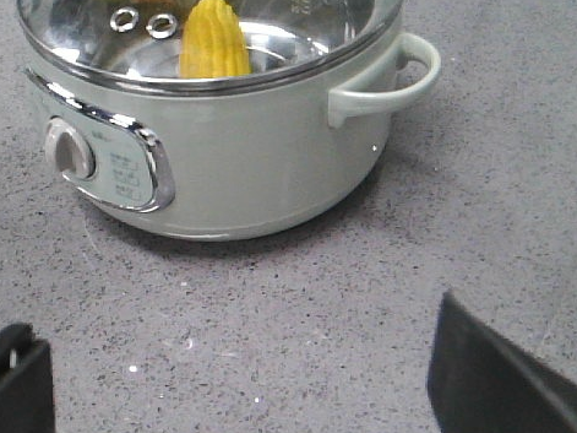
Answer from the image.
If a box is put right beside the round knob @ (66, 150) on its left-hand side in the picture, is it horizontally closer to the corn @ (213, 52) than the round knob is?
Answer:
no
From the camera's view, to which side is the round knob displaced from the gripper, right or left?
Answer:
left
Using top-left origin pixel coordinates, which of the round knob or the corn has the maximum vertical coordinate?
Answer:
the round knob
